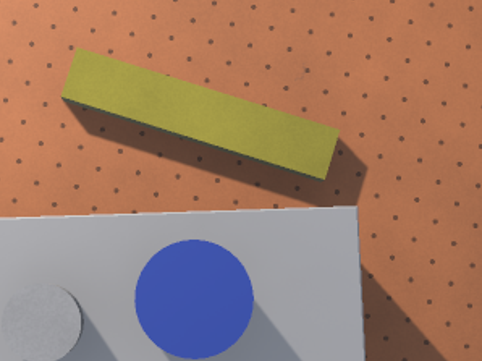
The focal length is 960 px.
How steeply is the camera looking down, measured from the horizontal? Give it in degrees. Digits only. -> 81
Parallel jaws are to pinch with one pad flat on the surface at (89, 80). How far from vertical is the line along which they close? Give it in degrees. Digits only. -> 0
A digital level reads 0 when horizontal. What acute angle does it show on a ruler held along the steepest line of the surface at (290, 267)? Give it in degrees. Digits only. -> 0
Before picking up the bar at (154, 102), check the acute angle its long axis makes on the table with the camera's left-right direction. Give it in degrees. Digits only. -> 17
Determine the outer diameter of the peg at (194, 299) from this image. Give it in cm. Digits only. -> 3
